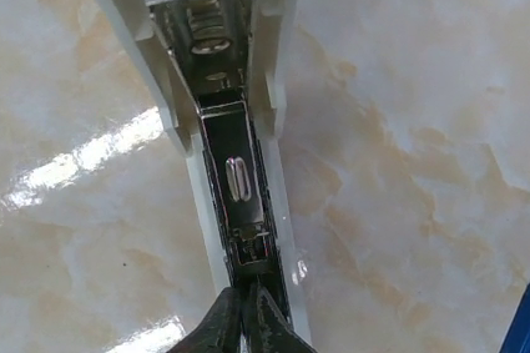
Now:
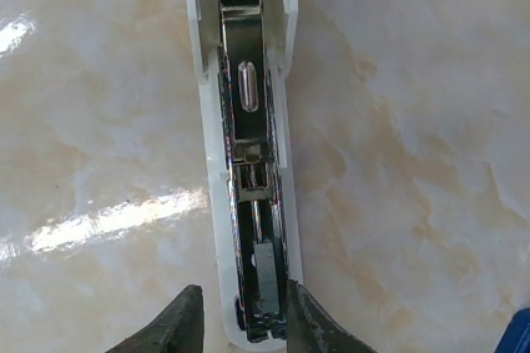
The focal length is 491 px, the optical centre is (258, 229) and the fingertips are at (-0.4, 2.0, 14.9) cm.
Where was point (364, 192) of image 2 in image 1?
[364, 202]
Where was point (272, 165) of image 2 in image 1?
[270, 238]
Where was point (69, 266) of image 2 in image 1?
[84, 338]
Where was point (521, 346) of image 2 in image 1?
out of view
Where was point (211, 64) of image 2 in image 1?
[194, 140]
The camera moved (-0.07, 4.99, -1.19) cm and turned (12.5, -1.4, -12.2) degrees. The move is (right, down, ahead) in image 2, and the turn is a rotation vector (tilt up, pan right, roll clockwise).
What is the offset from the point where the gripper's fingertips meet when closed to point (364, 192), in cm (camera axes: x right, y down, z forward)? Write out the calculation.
Match in image 1: (364, 202)
Lens distortion: small
Without the rotation = (364, 202) rotated by (-12.5, 1.4, 12.2) degrees = (370, 334)
Parallax in y = 334 - 192 = 142 px
Pixels from centre = 334 - 229 = 105 px
Depth = (focal length * move down - pixels from centre * move ahead) / parallax = (491 * 4.99 - 105 * (-1.19)) / 142 = (2450.09 - (-124.95)) / 142 = 2575.04 / 142 = 18.1 cm
Right of the camera = (x - centre x) * depth / focal length = (364 - 258) * 18.1 / 491 = 3.9 cm
Down from the camera = (y - centre y) * depth / focal length = (192 - 229) * 18.1 / 491 = -1.4 cm
From the fingertips = (right, down, depth) - fingertips = (3.9, -1.4, 18.1) - (-0.4, 2.0, 14.9) = (4.3, -3.4, 3.2) cm
Is that point where the fingertips would close? no
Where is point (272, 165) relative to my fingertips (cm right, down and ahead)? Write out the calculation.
Match in image 1: (270, 238)
Lens distortion: small
Without the rotation = (270, 238) rotated by (-12.5, 1.4, 12.2) degrees = (269, 350)
Parallax in y = 350 - 165 = 185 px
Pixels from centre = 350 - 229 = 121 px
Depth = (focal length * move down - pixels from centre * move ahead) / parallax = (491 * 4.99 - 121 * (-1.19)) / 185 = (2450.09 - (-143.99)) / 185 = 2594.08 / 185 = 14.0 cm
Right of the camera = (x - centre x) * depth / focal length = (272 - 258) * 14.0 / 491 = 0.4 cm
Down from the camera = (y - centre y) * depth / focal length = (165 - 229) * 14.0 / 491 = -1.8 cm
From the fingertips = (right, down, depth) - fingertips = (0.4, -1.8, 14.0) - (-0.4, 2.0, 14.9) = (0.8, -3.8, -0.9) cm
Is that point where the fingertips would close? no
